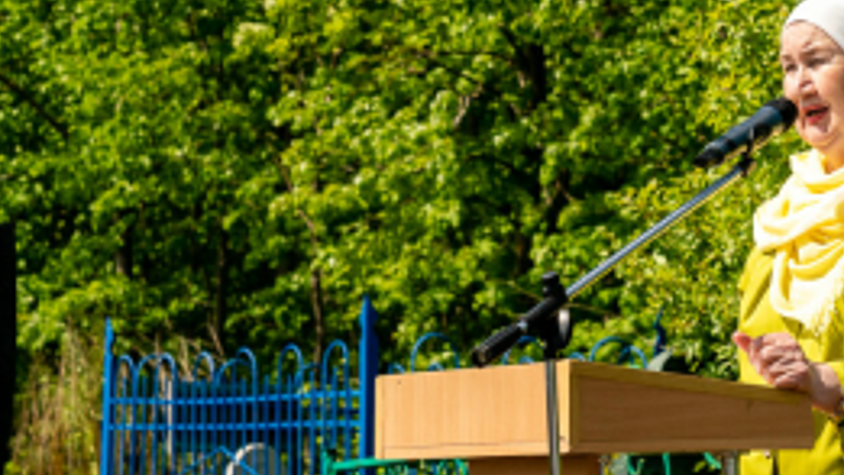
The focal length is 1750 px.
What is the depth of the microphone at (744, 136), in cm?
280.8
